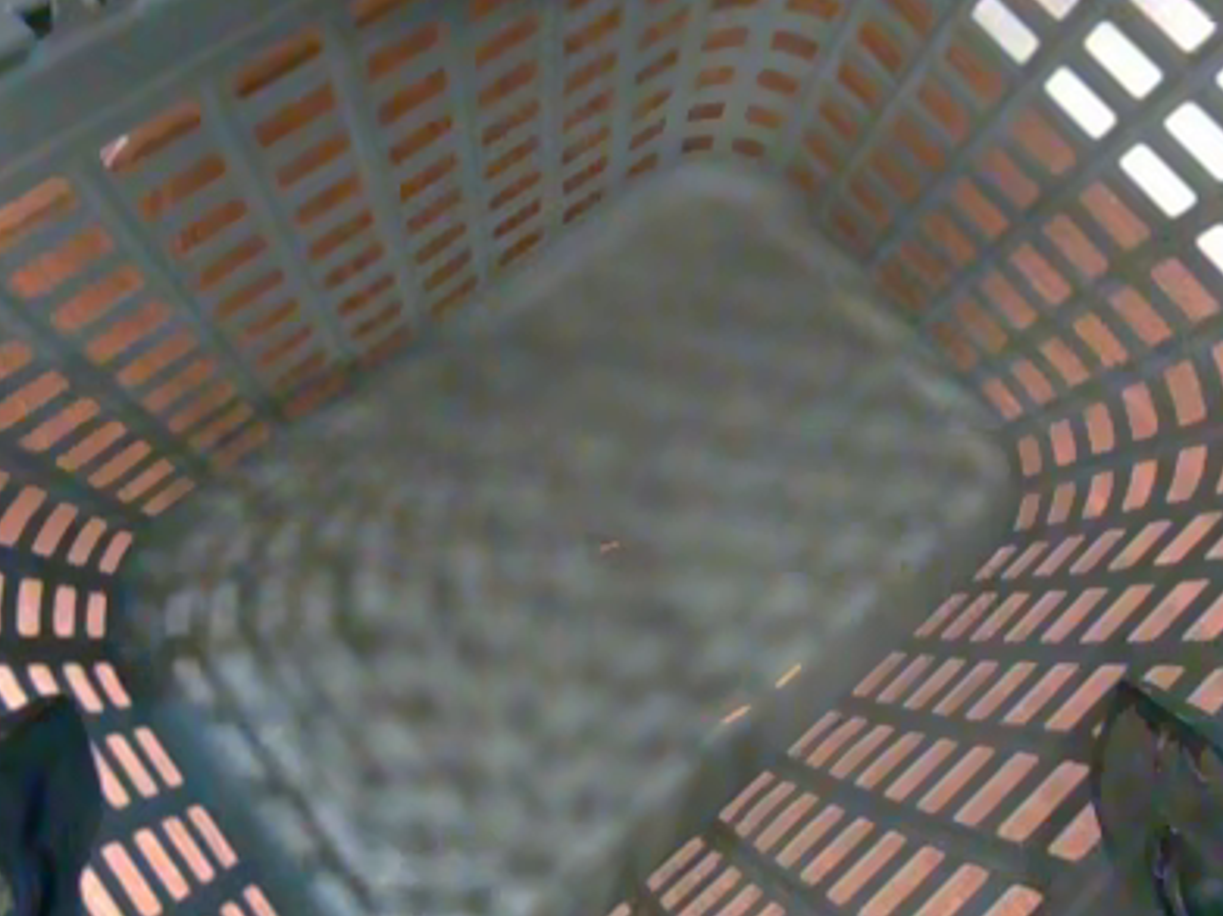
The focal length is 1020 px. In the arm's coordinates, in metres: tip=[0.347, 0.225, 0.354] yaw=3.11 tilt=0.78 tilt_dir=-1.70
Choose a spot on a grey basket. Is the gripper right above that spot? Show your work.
Grey basket: at (1168, 135)
Going straight down, the gripper lands at: (521, 731)
Gap right in the picture ≈ 0.187 m
Gap up in the picture ≈ 0.173 m
Picture right, in the arm's axes = (cos(yaw), sin(yaw)) = (cos(3.11), sin(3.11)) = (-1.000, 0.032)
Picture up, in the arm's axes = (-sin(yaw), cos(yaw)) = (-0.032, -1.000)
Move = gap right × picture right + gap up × picture up = 0.187 × (-1.000, 0.032) + 0.173 × (-0.032, -1.000) = (-0.193, -0.167) m
Goal = tip + move = (0.347, 0.225) + (-0.193, -0.167) = (0.154, 0.058) m
Length of the move = √((-0.193)² + (-0.167)²) = 0.255 m
Lined up (within 0.02 m)? 0.255 ≥ 0.02, so no
